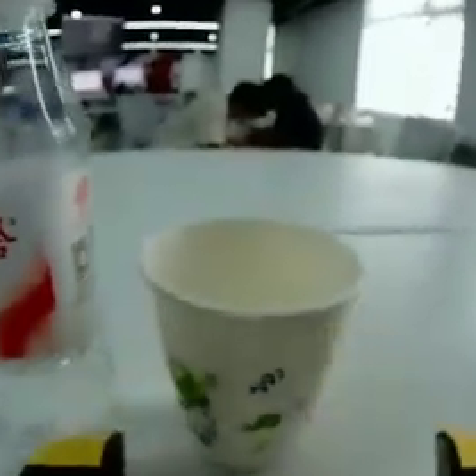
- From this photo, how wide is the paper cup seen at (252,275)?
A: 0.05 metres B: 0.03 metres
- A
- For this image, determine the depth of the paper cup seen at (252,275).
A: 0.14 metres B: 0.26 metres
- A
